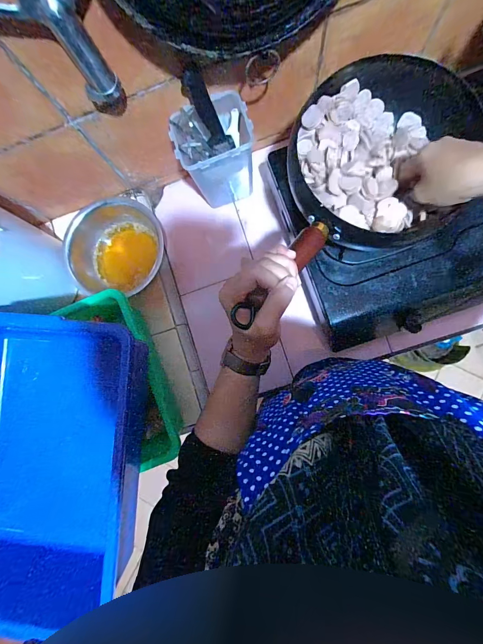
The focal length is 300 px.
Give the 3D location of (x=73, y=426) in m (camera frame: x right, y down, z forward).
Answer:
(-0.337, 0.210, 0.597)

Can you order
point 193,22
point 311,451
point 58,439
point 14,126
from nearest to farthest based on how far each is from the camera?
1. point 311,451
2. point 193,22
3. point 14,126
4. point 58,439

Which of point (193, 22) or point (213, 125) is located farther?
point (213, 125)

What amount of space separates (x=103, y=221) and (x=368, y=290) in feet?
1.779

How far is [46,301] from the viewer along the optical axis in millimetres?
600

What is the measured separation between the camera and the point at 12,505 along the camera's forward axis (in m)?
0.515

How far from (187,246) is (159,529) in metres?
0.530

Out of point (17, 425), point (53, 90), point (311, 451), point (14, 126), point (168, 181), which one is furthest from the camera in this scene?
point (168, 181)

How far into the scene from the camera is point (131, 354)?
0.578 m

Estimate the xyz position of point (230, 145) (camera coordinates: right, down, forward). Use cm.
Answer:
(-1.9, -31.8, 53.4)

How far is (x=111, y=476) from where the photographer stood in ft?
2.132

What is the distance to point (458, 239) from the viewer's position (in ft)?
1.524

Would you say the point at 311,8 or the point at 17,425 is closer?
the point at 311,8

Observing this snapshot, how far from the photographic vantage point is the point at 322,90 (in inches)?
16.39

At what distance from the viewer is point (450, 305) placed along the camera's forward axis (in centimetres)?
52.7

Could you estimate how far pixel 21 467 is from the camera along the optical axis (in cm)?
53.0

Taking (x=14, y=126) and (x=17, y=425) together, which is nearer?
(x=14, y=126)

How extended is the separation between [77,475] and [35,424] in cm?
14.8

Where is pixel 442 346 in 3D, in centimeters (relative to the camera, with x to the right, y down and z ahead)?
(72.7, 8.8, 107.2)

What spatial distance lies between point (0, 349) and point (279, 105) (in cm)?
67.7

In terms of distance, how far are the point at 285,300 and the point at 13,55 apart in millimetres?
437

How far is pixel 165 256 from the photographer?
657mm

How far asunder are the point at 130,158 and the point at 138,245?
0.165m
